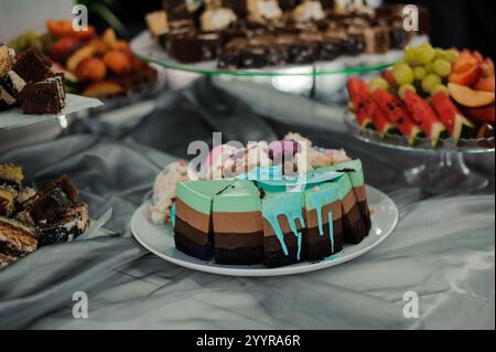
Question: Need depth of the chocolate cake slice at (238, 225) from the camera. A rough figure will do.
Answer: 90 cm

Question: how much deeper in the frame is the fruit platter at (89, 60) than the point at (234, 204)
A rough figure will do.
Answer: 51 cm

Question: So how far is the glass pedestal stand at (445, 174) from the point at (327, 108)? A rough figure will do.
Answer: 24 cm

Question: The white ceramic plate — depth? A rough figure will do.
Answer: 93 cm

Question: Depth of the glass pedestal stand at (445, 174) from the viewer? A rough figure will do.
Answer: 118 cm

